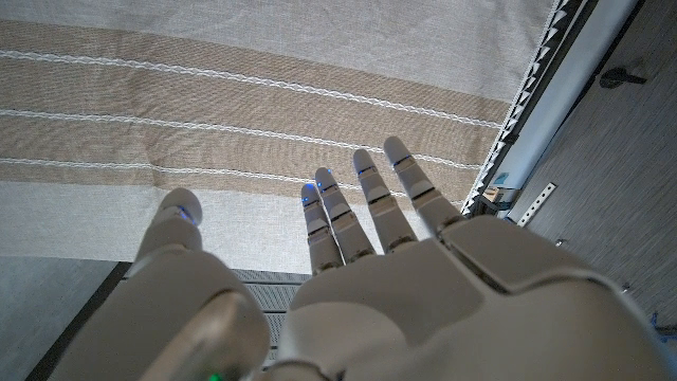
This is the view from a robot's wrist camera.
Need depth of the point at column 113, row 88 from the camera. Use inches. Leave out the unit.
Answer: 19.7
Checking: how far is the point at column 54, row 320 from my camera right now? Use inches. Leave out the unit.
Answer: 44.8
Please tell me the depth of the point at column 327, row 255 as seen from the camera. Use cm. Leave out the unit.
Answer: 11.4
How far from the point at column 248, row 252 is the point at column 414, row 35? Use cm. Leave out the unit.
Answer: 69.7
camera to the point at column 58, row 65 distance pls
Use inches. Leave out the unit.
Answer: 18.6
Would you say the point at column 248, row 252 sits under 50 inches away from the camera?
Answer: Yes
